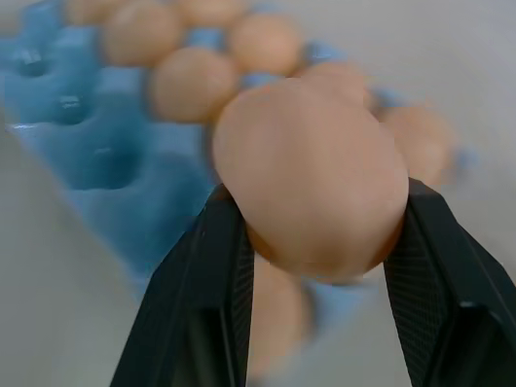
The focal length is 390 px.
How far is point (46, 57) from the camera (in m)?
0.192
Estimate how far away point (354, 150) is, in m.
0.072
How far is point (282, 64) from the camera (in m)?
0.180
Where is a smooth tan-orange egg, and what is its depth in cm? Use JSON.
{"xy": [254, 37], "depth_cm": 17.7}
